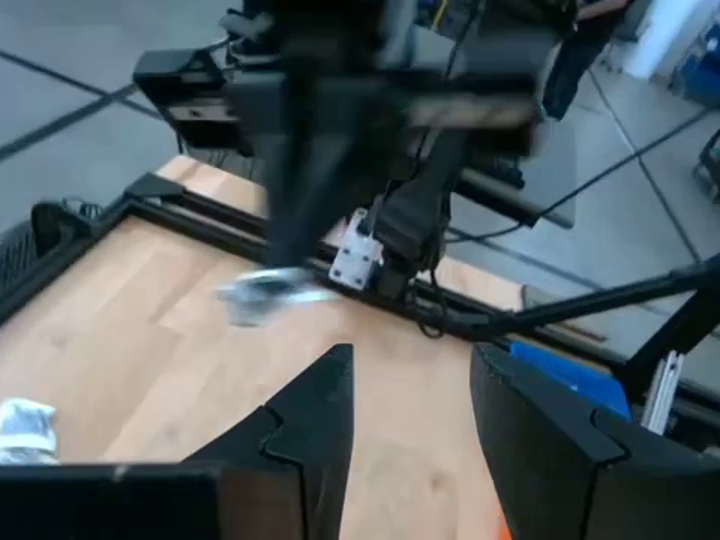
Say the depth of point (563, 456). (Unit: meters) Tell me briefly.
About 0.06 m.
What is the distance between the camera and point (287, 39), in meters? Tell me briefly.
Roughly 0.21 m from the viewpoint.
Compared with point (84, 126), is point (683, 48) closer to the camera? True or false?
False.
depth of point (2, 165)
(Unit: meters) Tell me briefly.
Roughly 1.90 m.
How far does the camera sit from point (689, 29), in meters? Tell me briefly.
Estimated at 4.86 m.
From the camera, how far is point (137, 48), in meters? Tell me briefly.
Roughly 3.07 m.
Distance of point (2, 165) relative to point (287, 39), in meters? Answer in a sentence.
My estimate is 2.20 m.
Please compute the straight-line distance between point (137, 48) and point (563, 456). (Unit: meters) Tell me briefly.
~3.61 m
